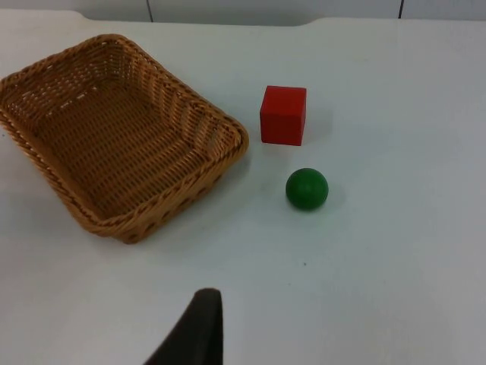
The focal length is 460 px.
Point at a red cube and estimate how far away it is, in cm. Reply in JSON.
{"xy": [284, 114], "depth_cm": 50.7}
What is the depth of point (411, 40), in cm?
66.5
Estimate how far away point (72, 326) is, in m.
0.415
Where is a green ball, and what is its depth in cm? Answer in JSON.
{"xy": [307, 188], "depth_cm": 45.5}
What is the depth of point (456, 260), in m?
0.431
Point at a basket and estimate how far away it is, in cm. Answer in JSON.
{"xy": [235, 139], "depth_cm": 47.2}
